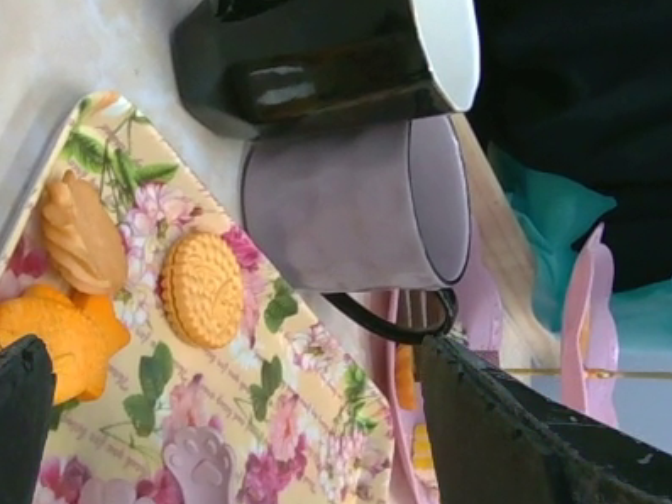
Taking the biscuit near (203, 288) as the closer one, how much farther is the point at (305, 298), in meters? Answer in JSON.
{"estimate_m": 0.106}

Using depth, how far is the point at (623, 92) from the point at (175, 487), in meters? Answer in JSON.
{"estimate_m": 0.484}

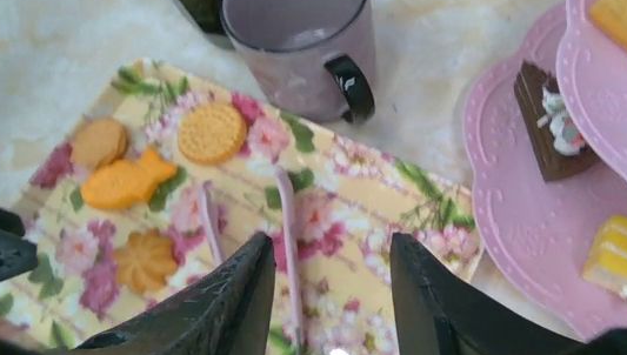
Taking the pink three-tier stand near (545, 207) as the closer one, how much farther is the point at (422, 29), in meters? Answer in JSON.
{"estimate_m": 0.078}

Using depth, how far is the point at (417, 53) from the chocolate slice near (548, 118), in meters? Answer in JSON.
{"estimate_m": 0.117}

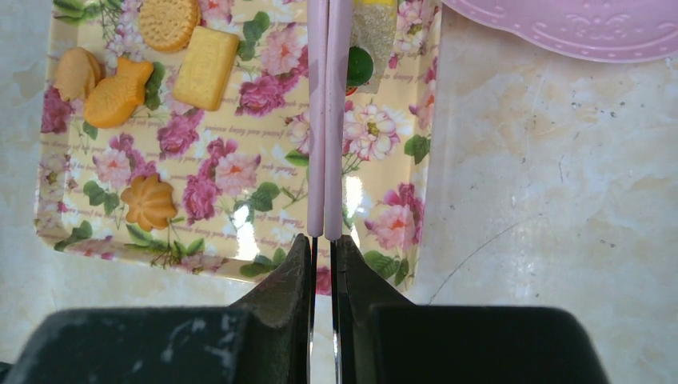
Taking the point at (564, 351) as the closer one, how much farther is the point at (390, 175), in meters? Answer in JSON.
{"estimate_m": 0.192}

Using depth, how far is the point at (531, 165) from the point at (390, 175), in meters? Answer in JSON.
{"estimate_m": 0.085}

